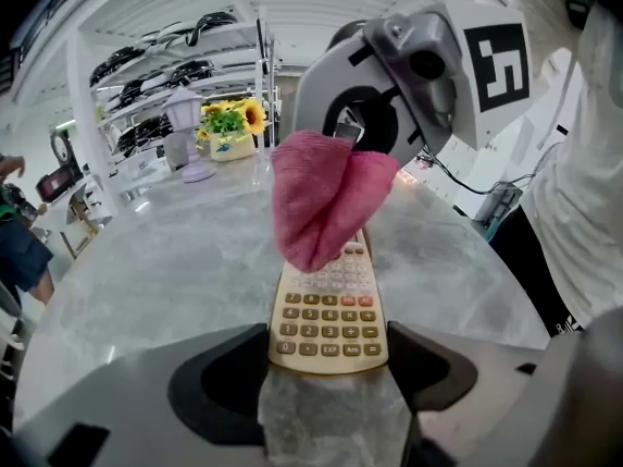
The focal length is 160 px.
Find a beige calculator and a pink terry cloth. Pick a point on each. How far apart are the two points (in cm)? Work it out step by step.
Beige calculator: pixel (327, 321), depth ≈ 9.8 cm
Pink terry cloth: pixel (329, 187), depth ≈ 9.6 cm
Gap across the image ≈ 8.3 cm
Depth gap = 9.8 - 9.6 = 0.2 cm
Distance = sqrt(gap across the image^2 + depth gap^2) = sqrt(8.3^2 + 0.2^2) = 8.3 cm
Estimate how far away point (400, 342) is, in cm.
7.2
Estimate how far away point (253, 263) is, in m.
0.147
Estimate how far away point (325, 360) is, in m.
0.081
